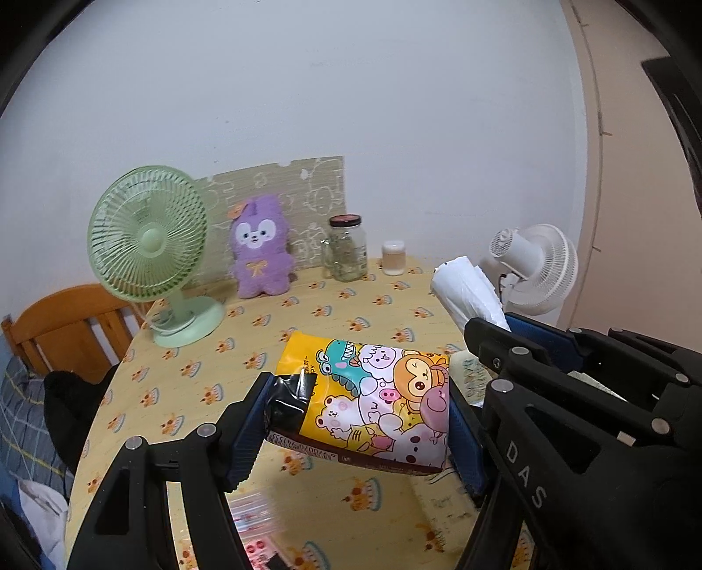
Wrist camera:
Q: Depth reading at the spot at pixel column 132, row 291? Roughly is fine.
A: 12 in.
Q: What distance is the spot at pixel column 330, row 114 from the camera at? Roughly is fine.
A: 20 in.
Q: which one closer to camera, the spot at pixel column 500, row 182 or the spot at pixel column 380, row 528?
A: The spot at pixel column 380, row 528.
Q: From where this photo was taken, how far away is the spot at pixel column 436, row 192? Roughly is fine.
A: 26 in.
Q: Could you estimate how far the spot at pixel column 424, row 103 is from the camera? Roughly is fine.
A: 21 in.
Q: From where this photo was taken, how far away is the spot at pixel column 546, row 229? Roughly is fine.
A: 25 in.
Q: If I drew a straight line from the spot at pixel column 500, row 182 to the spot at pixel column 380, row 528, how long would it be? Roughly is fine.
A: 35 in.
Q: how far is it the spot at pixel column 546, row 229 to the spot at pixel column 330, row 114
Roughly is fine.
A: 27 in.
